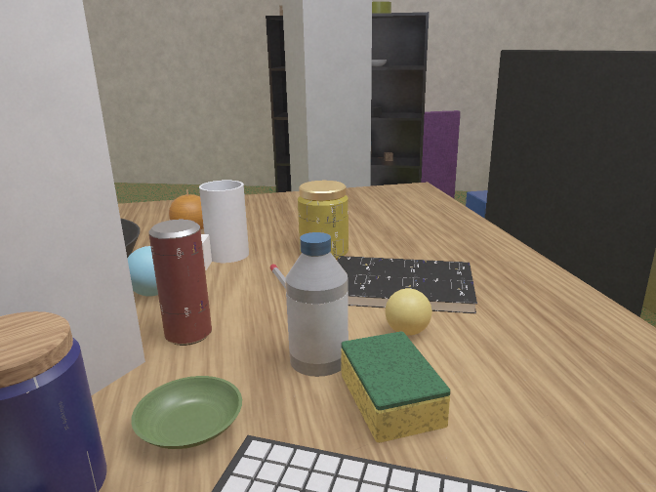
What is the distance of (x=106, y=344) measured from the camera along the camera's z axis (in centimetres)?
50.9

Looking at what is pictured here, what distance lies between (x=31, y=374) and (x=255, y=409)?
205 millimetres

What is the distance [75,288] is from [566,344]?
50.5 centimetres

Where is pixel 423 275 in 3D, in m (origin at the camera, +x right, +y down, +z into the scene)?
(0.131, 0.041, 0.710)

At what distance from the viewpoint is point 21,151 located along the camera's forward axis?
1.340ft

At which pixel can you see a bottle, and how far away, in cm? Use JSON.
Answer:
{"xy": [316, 307], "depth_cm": 49.5}

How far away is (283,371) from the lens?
0.533 metres

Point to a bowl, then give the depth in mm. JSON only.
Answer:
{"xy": [186, 412], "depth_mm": 470}

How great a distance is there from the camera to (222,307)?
0.668 m

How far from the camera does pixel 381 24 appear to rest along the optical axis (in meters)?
2.386

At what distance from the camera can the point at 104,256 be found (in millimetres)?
490

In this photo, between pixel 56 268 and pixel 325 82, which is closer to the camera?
pixel 56 268

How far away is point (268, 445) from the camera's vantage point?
0.411 meters

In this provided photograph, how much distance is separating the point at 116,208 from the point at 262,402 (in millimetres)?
228

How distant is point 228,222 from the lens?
78.3 centimetres

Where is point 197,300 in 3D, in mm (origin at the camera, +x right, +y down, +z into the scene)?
(-142, 59, 569)

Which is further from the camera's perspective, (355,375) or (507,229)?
(507,229)

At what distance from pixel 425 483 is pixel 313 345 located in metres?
0.178

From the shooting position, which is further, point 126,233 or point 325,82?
point 325,82

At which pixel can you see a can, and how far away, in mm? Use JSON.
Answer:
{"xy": [181, 281], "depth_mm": 552}

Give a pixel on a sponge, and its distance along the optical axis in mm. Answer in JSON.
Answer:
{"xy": [394, 387], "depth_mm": 439}
